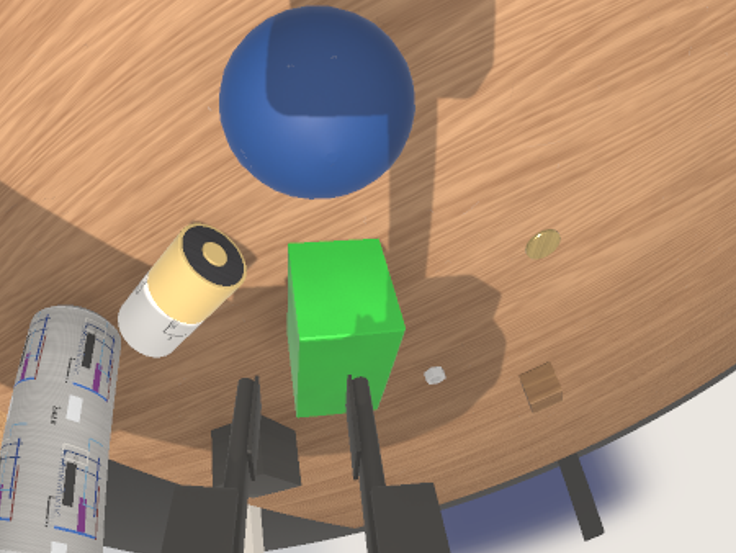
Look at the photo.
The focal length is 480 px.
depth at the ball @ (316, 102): 10.4 cm
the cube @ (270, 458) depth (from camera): 32.2 cm
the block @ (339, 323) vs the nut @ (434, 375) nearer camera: The block
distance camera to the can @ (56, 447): 16.4 cm
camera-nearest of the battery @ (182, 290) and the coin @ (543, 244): The battery
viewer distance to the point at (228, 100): 11.3 cm
